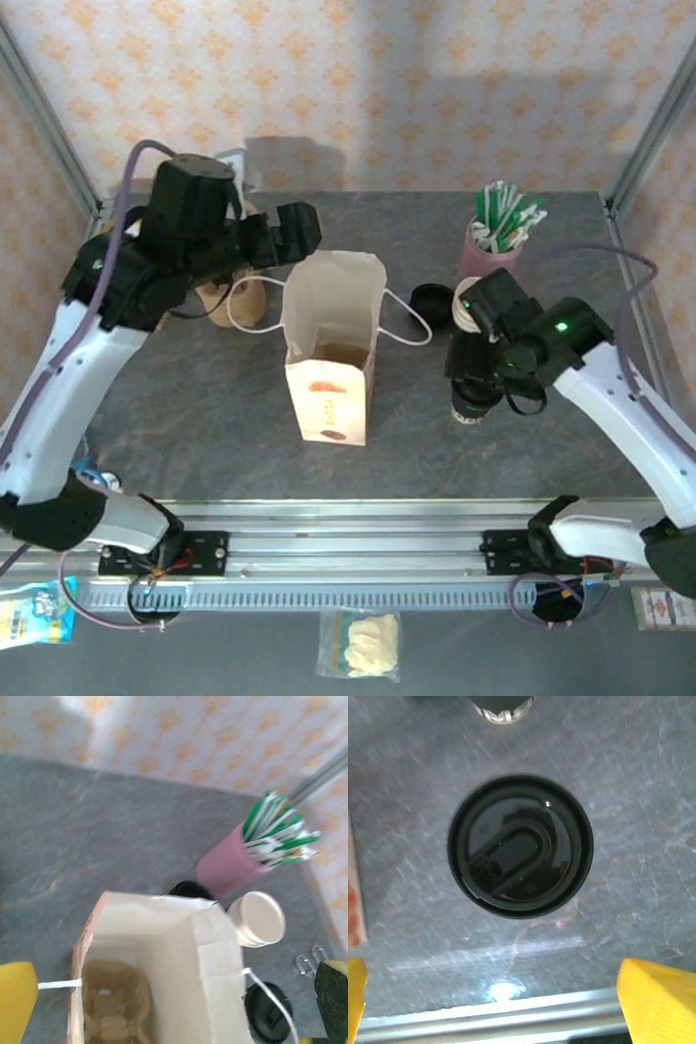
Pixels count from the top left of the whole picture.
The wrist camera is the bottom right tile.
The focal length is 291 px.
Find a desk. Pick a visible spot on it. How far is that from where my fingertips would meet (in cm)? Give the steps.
Where the fingertips would meet: at (493, 972), depth ~ 9.3 cm
Desk: at (652, 784), depth ~ 26.5 cm
Ahead = object depth - fingertip depth = 26.5 - 9.3 = 17.2 cm
Right of the fingertips ~ 14.8 cm
Down from the fingertips ~ -10.8 cm
Total distance = sqrt(ahead**2 + right**2 + down**2) = sqrt(17.2**2 + 14.8**2 + (-10.8)**2) = 25.1 cm
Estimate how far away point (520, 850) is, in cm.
16.3
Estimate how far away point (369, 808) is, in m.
0.300
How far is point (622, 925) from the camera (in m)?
0.284
